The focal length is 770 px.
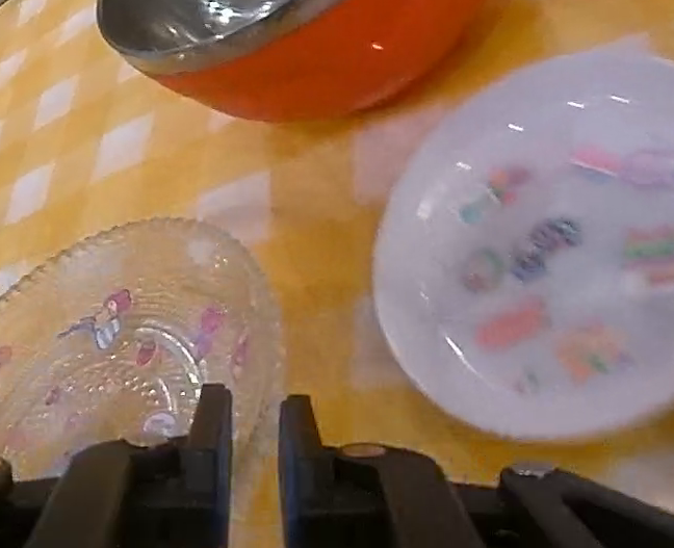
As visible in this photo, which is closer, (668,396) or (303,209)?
(668,396)

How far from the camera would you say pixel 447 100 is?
0.714 feet

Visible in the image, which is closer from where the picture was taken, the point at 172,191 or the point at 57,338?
the point at 57,338

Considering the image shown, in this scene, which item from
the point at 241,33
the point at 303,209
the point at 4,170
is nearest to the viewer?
the point at 241,33

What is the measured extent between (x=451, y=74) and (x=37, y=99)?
24.0 centimetres

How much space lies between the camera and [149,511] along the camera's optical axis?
89mm

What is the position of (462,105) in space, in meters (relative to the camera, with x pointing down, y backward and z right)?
(-0.042, -0.194, 0.032)

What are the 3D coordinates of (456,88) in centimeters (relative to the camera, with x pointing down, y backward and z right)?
(-5.3, -21.8, 3.5)

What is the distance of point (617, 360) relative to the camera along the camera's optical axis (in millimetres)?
156

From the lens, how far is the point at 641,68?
0.172 metres

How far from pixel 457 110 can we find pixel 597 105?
0.036m

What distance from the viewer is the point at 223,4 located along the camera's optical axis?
23.5 centimetres

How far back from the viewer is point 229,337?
16.0 centimetres

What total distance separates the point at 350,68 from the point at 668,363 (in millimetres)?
102

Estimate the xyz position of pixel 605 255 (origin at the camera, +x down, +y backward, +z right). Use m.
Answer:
(-0.004, -0.169, 0.061)

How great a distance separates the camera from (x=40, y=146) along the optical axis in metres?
0.344

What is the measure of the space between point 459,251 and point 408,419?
4.3cm

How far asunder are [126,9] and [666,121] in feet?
0.510

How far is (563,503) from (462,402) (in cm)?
8.2

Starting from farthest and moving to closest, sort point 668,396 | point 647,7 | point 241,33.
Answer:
point 647,7, point 241,33, point 668,396

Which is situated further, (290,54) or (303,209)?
(303,209)

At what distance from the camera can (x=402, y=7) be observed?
17.4cm

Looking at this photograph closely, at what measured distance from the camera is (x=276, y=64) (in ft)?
0.593
